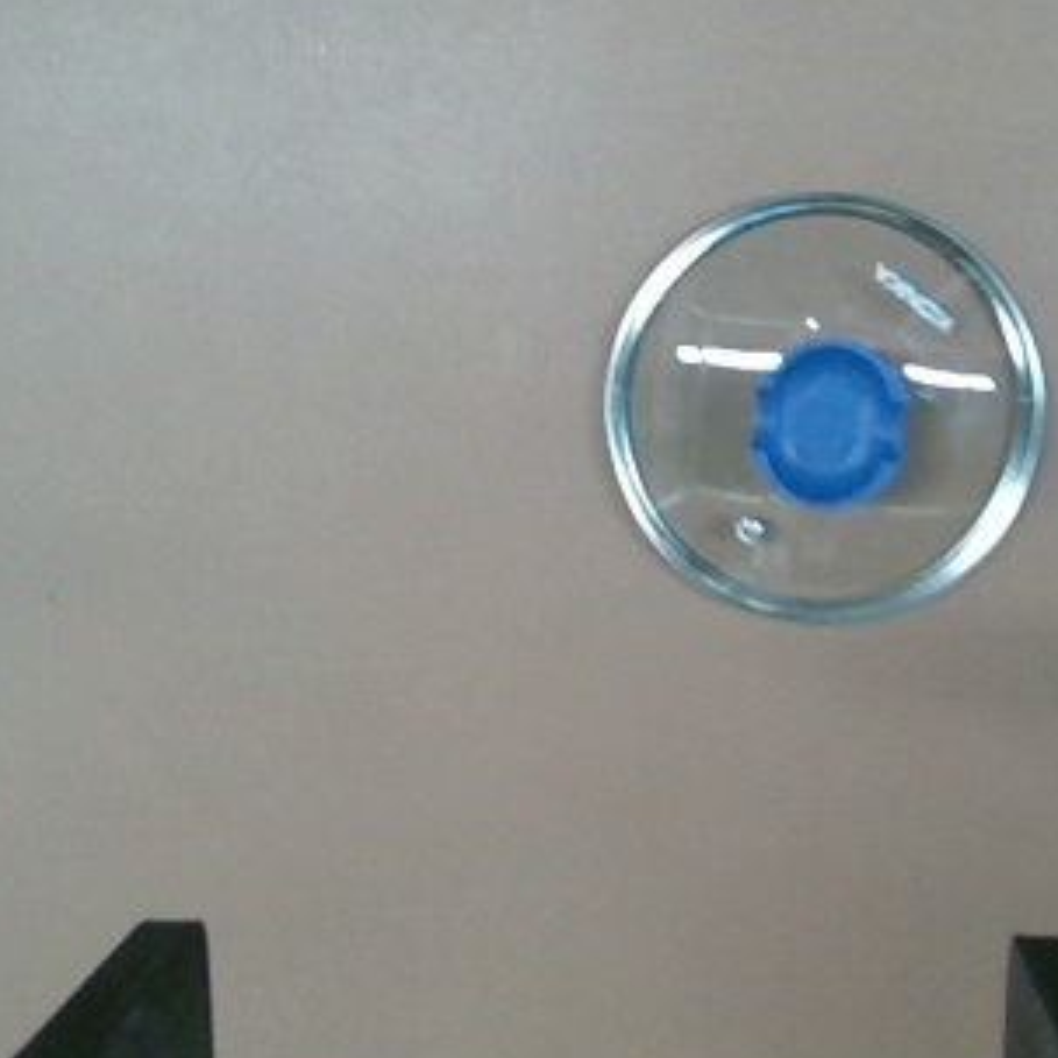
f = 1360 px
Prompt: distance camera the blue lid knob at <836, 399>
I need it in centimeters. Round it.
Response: 49 cm

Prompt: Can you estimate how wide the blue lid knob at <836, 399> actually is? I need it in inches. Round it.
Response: 2 in

